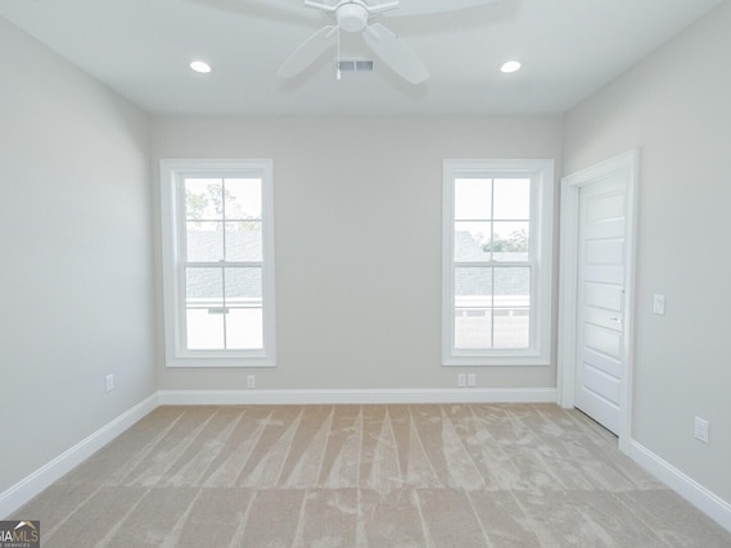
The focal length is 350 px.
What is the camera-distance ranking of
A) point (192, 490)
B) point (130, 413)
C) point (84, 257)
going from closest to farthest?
point (192, 490) → point (84, 257) → point (130, 413)

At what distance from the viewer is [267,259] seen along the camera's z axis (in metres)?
3.32

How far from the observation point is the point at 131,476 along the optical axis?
229 cm

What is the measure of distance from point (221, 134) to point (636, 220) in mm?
3481

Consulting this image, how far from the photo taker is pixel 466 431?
283cm

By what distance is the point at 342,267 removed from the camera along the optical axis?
3.34 metres

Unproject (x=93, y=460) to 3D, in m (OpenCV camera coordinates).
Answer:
(-1.93, 1.32, 2.49)

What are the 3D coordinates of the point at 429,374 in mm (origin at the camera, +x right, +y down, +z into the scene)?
(626, 974, 3377)

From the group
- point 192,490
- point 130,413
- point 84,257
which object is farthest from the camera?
point 130,413

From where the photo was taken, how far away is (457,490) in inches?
83.2

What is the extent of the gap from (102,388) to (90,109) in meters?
2.09

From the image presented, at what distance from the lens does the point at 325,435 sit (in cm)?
278

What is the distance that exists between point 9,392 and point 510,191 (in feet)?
13.1

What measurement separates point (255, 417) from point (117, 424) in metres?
1.06

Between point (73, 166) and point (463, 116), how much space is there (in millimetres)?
3145

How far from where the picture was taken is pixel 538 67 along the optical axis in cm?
245

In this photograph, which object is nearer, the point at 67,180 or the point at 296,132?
the point at 67,180

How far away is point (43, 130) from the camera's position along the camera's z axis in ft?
7.23

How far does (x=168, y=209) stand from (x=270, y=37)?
1.95 metres

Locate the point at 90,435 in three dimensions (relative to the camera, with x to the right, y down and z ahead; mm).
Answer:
(-2010, 1185, 2568)

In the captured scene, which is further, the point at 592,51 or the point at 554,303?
the point at 554,303

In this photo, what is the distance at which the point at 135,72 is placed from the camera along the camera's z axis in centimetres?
255

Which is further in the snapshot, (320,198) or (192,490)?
(320,198)
